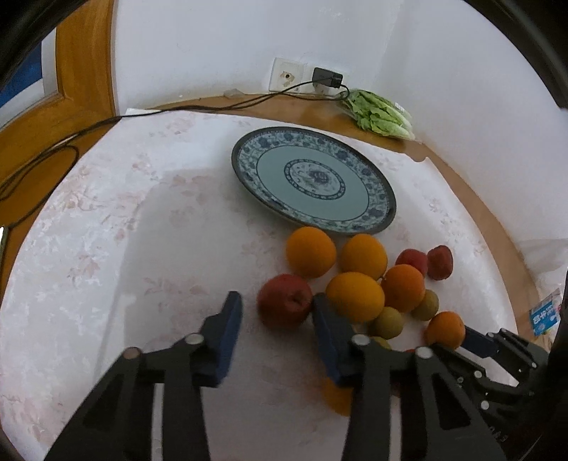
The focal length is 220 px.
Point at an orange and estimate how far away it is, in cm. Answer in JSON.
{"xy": [310, 251], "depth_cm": 13.2}
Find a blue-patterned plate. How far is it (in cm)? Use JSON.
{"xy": [314, 179], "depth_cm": 21.4}
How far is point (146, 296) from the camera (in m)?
0.115
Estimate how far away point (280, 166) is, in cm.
21.4
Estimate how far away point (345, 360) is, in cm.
6.9
